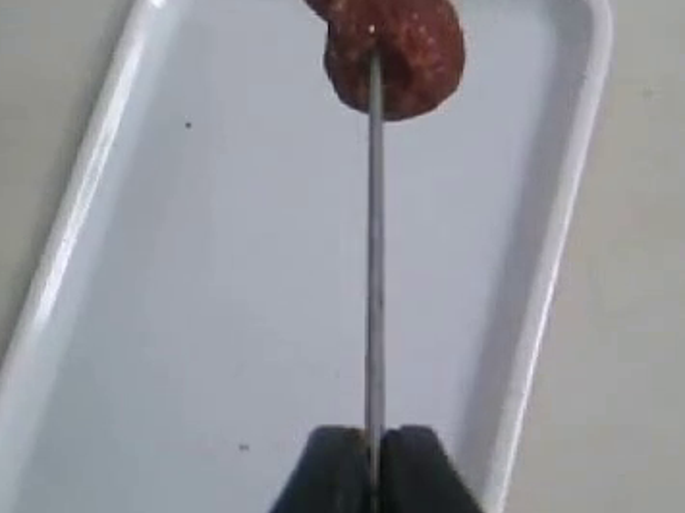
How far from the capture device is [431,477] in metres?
0.101

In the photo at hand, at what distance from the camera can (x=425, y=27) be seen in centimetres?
13.6

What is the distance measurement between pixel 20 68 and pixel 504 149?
226 mm

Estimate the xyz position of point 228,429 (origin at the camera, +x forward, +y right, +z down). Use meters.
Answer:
(0.325, -0.038, 0.058)

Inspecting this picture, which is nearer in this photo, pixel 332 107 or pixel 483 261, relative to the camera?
pixel 483 261

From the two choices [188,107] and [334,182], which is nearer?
[334,182]

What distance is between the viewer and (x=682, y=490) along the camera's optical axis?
263mm

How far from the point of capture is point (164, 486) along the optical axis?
33.0cm

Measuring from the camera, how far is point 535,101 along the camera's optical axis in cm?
31.1

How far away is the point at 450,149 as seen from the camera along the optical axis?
320 millimetres

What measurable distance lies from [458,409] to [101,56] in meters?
0.218

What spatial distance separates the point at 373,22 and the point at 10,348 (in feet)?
0.897

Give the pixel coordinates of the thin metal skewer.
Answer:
[375,290]

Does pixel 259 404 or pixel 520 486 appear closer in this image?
pixel 520 486

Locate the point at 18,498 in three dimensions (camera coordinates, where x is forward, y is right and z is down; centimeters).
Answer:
(35.3, -11.7, 8.8)

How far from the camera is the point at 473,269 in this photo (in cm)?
30.4

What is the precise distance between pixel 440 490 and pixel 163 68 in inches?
12.28

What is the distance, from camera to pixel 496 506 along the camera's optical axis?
27.8 cm
